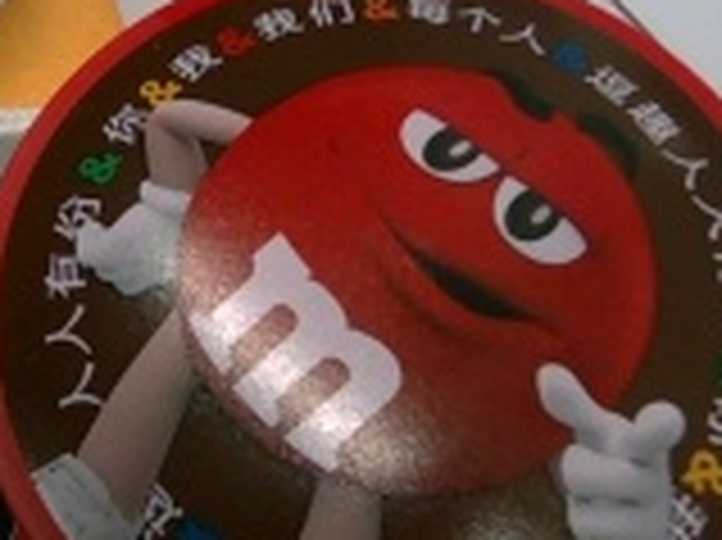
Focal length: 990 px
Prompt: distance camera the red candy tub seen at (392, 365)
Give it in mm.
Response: 75 mm.

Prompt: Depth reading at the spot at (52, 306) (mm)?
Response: 75 mm.

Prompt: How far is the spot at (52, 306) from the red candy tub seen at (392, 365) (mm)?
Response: 26 mm.

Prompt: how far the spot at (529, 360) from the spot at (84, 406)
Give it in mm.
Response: 33 mm.

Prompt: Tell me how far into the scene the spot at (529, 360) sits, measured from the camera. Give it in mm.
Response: 76 mm.

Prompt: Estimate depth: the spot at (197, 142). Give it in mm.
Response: 81 mm.

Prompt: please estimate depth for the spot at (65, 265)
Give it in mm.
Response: 76 mm.

